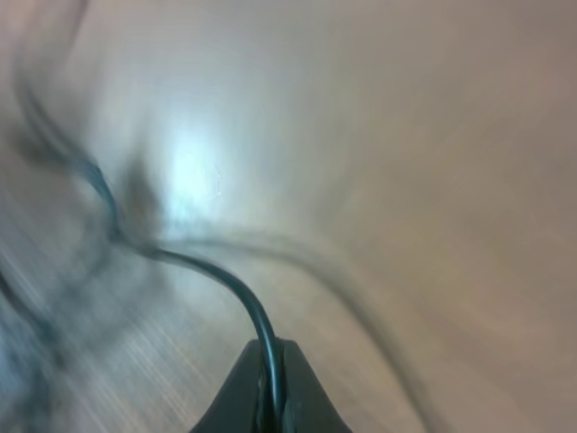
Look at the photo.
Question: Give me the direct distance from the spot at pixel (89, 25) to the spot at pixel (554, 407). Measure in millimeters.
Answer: 376 millimeters.

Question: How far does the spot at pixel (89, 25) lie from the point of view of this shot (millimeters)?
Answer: 290 millimeters.

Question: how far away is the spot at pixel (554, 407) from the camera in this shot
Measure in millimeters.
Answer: 184 millimeters.

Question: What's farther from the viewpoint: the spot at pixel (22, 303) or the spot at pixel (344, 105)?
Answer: The spot at pixel (344, 105).

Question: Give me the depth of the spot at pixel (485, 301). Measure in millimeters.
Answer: 205 millimeters.

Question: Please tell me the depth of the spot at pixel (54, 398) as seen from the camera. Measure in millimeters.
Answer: 179 millimeters.

